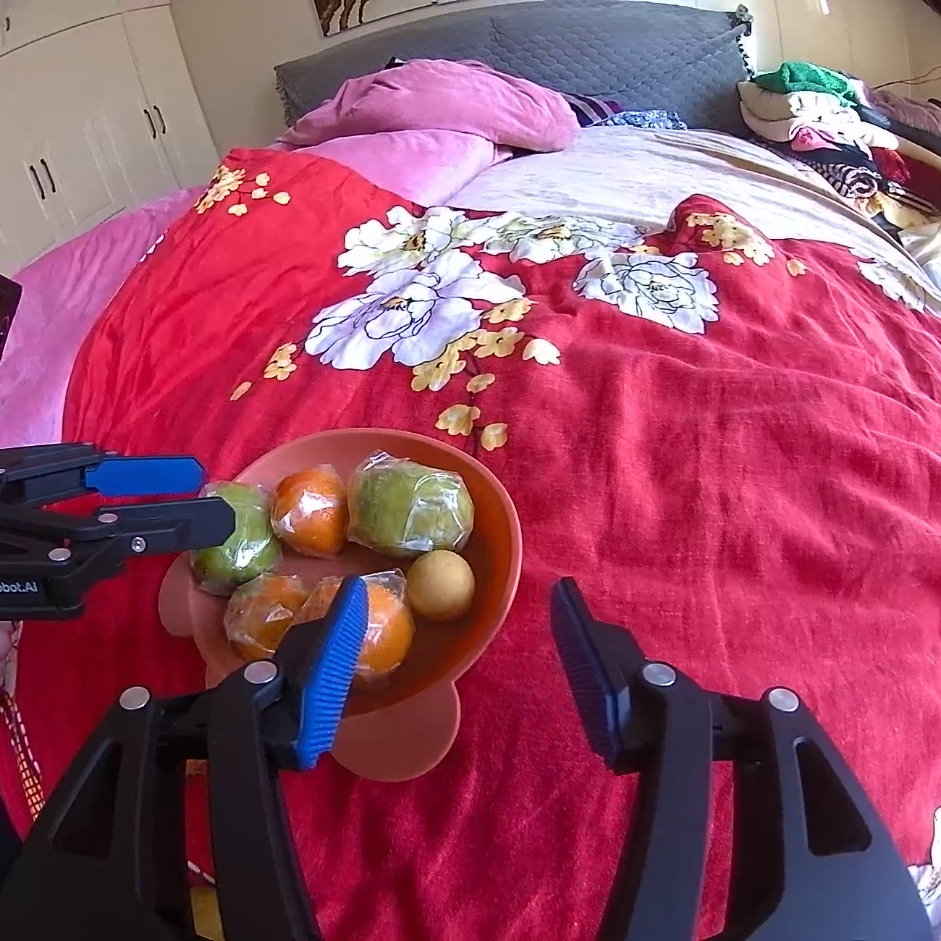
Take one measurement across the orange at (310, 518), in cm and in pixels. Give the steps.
True span ≈ 3.7 cm
Endpoints: (310, 467), (310, 555)
Apparent span = 555 − 467 = 88 px
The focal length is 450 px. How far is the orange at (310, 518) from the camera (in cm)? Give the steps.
Depth = focal length × true span ÷ apparent span = 450 × 3.7 ÷ 88 = 18.9 cm
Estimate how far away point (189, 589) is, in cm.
17.3
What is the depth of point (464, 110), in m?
0.614
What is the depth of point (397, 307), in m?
0.299
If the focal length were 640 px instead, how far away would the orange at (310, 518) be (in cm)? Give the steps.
Depth = focal length × true span ÷ apparent span = 640 × 3.7 ÷ 88 = 26.9 cm
